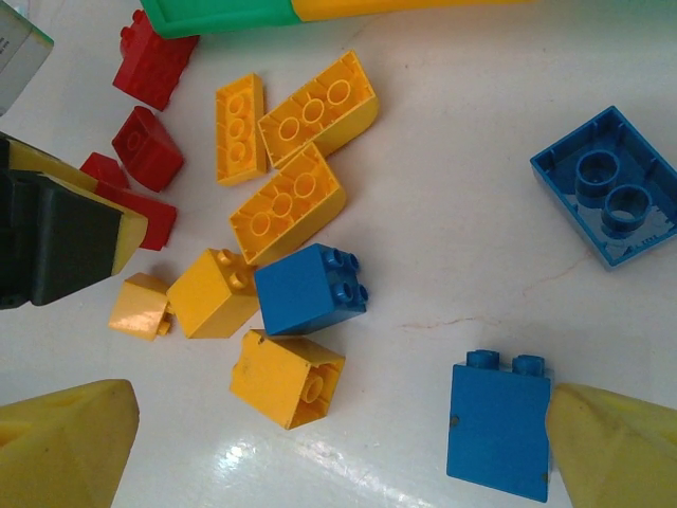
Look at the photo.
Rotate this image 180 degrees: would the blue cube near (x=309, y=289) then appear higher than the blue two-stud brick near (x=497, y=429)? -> No.
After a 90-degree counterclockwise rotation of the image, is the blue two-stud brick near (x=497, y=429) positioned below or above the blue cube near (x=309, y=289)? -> Above.
